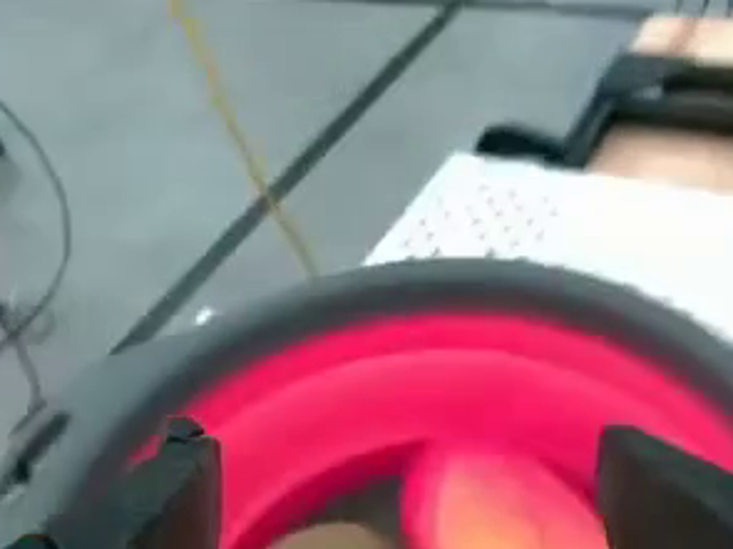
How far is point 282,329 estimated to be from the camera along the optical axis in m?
0.25

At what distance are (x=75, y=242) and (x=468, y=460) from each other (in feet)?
7.25

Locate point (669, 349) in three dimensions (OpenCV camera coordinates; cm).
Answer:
(7.9, 2.0, 21.3)

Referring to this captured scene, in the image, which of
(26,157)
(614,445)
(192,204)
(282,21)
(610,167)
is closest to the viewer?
(614,445)

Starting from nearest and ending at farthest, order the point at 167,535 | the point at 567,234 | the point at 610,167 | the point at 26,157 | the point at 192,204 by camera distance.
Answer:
the point at 167,535 < the point at 567,234 < the point at 610,167 < the point at 192,204 < the point at 26,157

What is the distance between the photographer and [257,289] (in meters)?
1.94

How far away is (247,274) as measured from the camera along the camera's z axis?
2.00 metres

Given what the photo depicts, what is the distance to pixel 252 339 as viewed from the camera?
24.9 cm

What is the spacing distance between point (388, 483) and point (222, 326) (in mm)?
75

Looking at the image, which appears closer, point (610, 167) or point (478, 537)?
point (478, 537)

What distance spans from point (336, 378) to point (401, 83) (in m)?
2.35

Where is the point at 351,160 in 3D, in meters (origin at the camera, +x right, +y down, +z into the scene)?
(-0.046, -0.318, 2.279)

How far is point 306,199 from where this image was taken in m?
2.18

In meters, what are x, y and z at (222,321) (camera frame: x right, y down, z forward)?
(-0.045, 0.015, 0.250)

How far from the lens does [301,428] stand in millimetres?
256

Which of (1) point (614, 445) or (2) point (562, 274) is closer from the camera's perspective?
(1) point (614, 445)

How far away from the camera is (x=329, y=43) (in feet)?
9.27

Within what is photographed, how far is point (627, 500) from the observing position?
0.317 ft

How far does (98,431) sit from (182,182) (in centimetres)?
221.8

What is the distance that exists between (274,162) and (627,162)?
5.963ft

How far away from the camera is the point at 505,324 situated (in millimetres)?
245

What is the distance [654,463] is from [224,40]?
123.17 inches

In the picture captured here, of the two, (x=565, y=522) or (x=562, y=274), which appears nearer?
(x=565, y=522)
